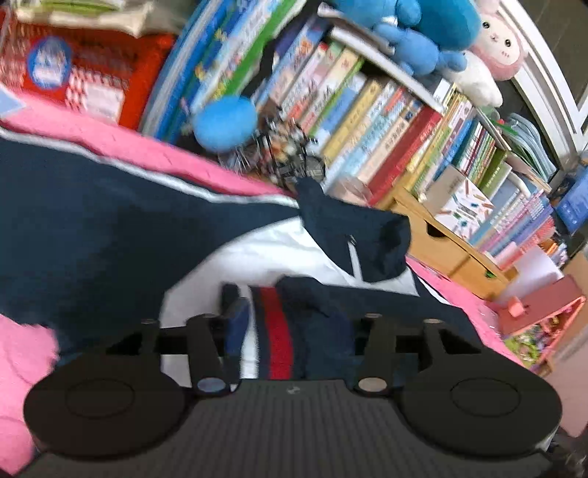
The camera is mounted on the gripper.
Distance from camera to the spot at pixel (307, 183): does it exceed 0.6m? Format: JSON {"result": false}
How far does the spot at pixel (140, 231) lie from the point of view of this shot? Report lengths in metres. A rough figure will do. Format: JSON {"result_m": 0.18}
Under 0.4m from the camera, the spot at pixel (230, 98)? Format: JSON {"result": true}
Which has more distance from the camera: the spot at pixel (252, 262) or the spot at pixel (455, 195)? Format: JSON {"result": "spot at pixel (455, 195)"}
